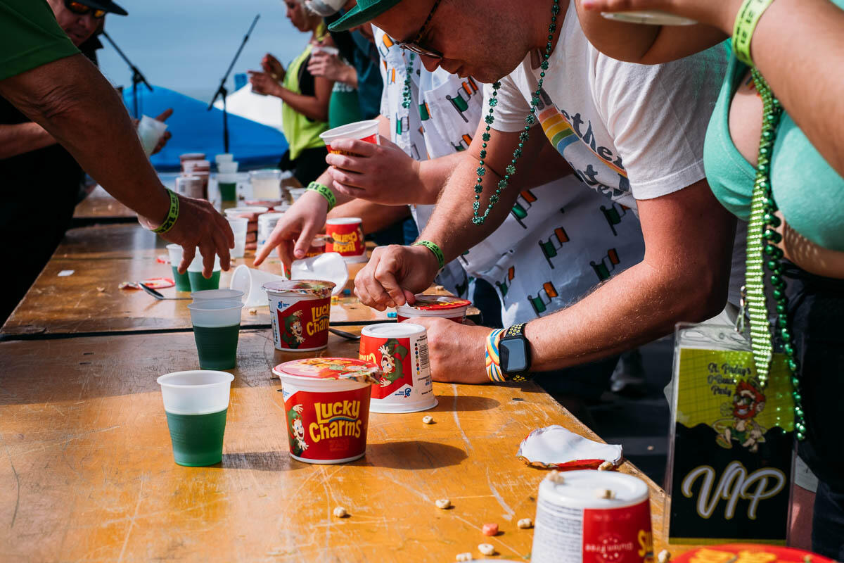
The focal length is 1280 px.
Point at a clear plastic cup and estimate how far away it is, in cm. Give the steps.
Position in the image: (195, 414)
Edge pixels: (195, 371), (197, 466)
Size in the image = sqrt((197 - 195)^2 + (466 - 371)^2) = 95 px
Physical size ≈ 9.4 cm
Distance = focal length * physical size / size in the image = 1280 * 9.4 / 95 = 126.7 cm
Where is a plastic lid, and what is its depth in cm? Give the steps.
Position in the image: (330, 369)
Edge pixels: (273, 367), (380, 371)
Size in the image = sqrt((380 - 273)^2 + (371 - 367)^2) = 107 px
Physical size ≈ 10.8 cm
Distance = focal length * physical size / size in the image = 1280 * 10.8 / 107 = 129.2 cm
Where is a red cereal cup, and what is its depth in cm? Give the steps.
Position in the image: (326, 407)
Edge pixels: (326, 358), (326, 462)
Size in the image = 462 - 358 = 104 px
Physical size ≈ 10.4 cm
Distance = focal length * physical size / size in the image = 1280 * 10.4 / 104 = 128.0 cm
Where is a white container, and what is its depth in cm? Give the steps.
Position in the image: (398, 367)
Edge pixels: (387, 322), (411, 412)
Size in the image = sqrt((411 - 387)^2 + (412 - 322)^2) = 93 px
Physical size ≈ 10.3 cm
Distance = focal length * physical size / size in the image = 1280 * 10.3 / 93 = 141.8 cm
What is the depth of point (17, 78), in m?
1.631
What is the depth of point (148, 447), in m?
1.318
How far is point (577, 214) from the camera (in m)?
2.054
